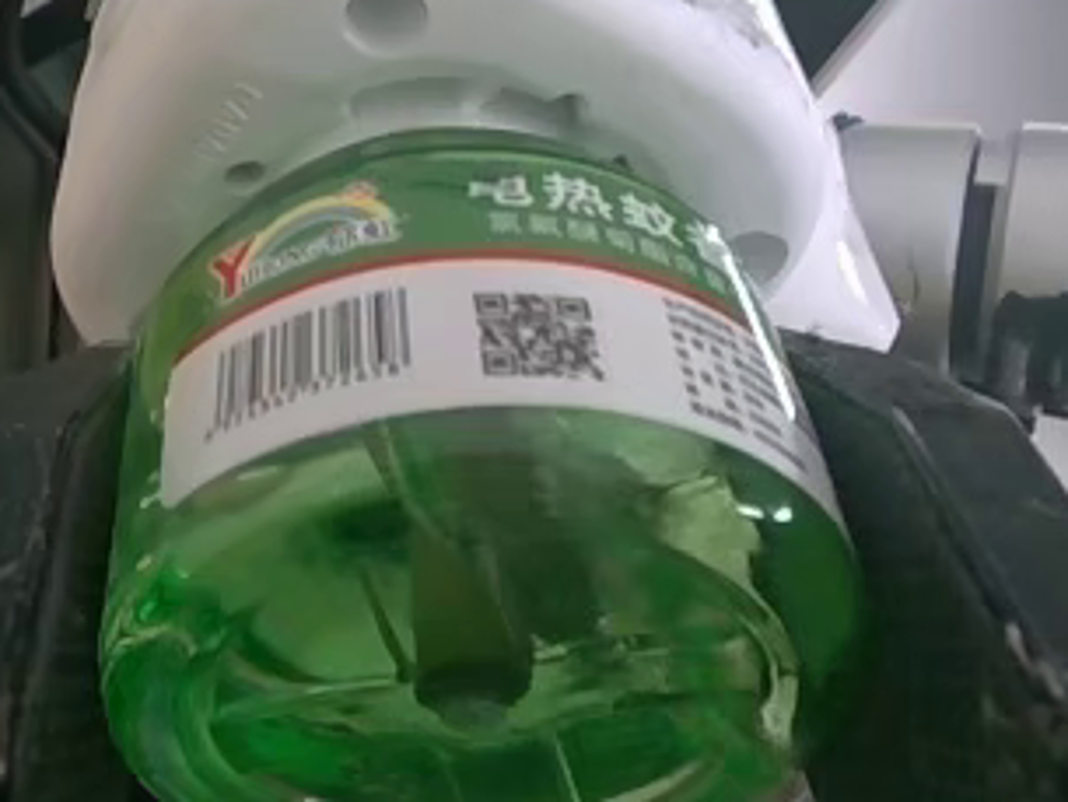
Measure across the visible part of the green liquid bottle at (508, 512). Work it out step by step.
True size ≈ 3.8 cm
Endpoints: (119, 473), (847, 546)
Size in pixels = √((847 − 119)² + (546 − 473)²) = 732 px
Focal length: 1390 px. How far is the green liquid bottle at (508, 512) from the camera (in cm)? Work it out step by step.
Distance = focal length × true size ÷ size in pixels = 1390 × 3.8 ÷ 732 = 7.2 cm
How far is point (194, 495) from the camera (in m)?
0.067
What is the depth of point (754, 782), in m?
0.078
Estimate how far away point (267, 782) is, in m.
0.078
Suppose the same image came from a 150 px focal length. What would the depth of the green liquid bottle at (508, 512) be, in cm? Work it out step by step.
Distance = focal length × true size ÷ size in pixels = 150 × 3.8 ÷ 732 = 0.8 cm
